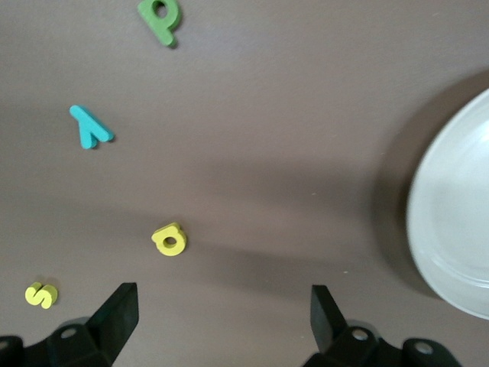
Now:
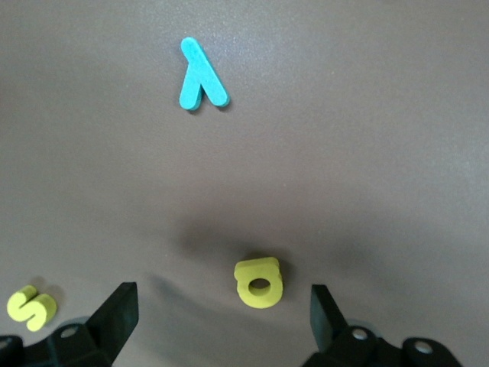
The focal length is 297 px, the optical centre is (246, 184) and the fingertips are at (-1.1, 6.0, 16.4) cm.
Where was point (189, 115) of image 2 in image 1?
[92, 150]
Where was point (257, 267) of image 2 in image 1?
[164, 231]
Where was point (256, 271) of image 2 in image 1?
[164, 233]
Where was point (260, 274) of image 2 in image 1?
[167, 234]
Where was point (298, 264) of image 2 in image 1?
[190, 221]
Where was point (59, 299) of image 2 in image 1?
[57, 285]
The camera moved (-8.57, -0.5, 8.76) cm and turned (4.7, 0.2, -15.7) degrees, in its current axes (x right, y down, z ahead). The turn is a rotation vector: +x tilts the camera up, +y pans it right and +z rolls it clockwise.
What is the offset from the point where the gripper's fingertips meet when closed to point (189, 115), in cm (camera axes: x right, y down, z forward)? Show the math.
Match in image 1: (92, 150)
Lens distortion: small
Without the rotation = (92, 150) rotated by (-4.7, -0.2, 15.7) degrees = (104, 134)
Parallax in x = 104 - 189 = -85 px
Pixels from centre = 104 - 246 = -142 px
Depth = (focal length * move right - pixels from centre * move ahead) / parallax = (297 * (-8.57) - (-142) * 8.76) / (-85) = (-2545.29 - (-1243.92)) / (-85) = -1301.37 / (-85) = 15.3 cm
Right of the camera = (x - centre x) * depth / focal length = (189 - 246) * 15.3 / 297 = -2.9 cm
Down from the camera = (y - centre y) * depth / focal length = (115 - 184) * 15.3 / 297 = -3.6 cm
From the fingertips = (right, down, depth) - fingertips = (-2.9, -3.6, 15.3) - (-1.1, 6.0, 16.4) = (-1.8, -9.6, -1.1) cm
Would the fingertips close on that exact spot? no
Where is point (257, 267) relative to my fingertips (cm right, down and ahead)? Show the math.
Match in image 1: (164, 231)
Lens distortion: small
Without the rotation = (164, 231) rotated by (-4.7, -0.2, 15.7) degrees = (149, 231)
Parallax in x = 149 - 257 = -108 px
Pixels from centre = 149 - 246 = -97 px
Depth = (focal length * move right - pixels from centre * move ahead) / parallax = (297 * (-8.57) - (-97) * 8.76) / (-108) = (-2545.29 - (-849.72)) / (-108) = -1695.57 / (-108) = 15.7 cm
Right of the camera = (x - centre x) * depth / focal length = (257 - 246) * 15.7 / 297 = 0.6 cm
Down from the camera = (y - centre y) * depth / focal length = (267 - 184) * 15.7 / 297 = 4.4 cm
From the fingertips = (right, down, depth) - fingertips = (0.6, 4.4, 15.7) - (-1.1, 6.0, 16.4) = (1.7, -1.6, -0.7) cm
Would the fingertips close on that exact spot? maybe
